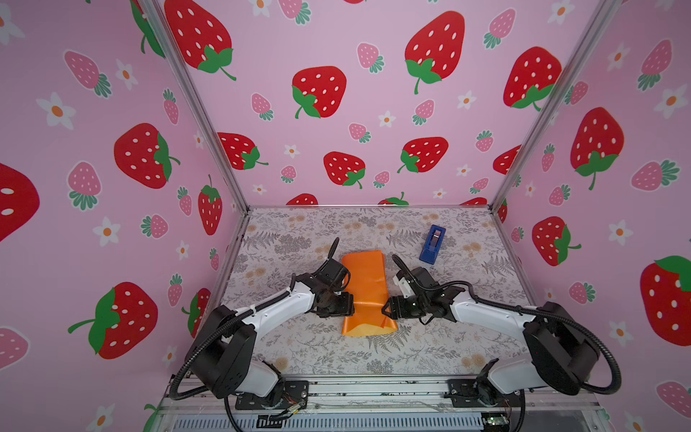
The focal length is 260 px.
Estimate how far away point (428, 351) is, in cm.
83.3
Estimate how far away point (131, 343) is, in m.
0.646
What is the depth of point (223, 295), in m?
0.965
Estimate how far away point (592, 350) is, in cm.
45.3
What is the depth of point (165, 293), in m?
0.770
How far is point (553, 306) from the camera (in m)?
0.479
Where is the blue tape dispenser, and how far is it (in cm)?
(429, 253), 99.7 cm
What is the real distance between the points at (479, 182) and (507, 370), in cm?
82.9
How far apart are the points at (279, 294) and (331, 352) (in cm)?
38.1
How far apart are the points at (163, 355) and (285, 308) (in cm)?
51.2
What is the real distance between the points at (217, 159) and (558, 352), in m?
1.169
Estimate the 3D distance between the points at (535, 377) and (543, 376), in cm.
5.0
